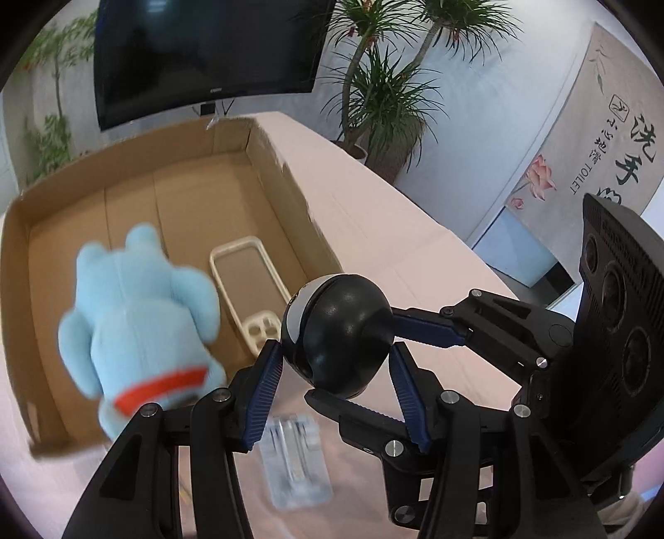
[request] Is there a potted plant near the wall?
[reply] Yes, there is.
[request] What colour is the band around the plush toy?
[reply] The band around the plush toy is red.
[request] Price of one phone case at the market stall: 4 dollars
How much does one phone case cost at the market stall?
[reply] 4 dollars
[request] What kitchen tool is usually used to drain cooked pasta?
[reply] A colander
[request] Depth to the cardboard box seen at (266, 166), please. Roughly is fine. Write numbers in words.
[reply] thirty-four centimetres
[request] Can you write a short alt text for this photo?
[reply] A robot gripper holds a dark round object beside an open box with a soft toy in it.
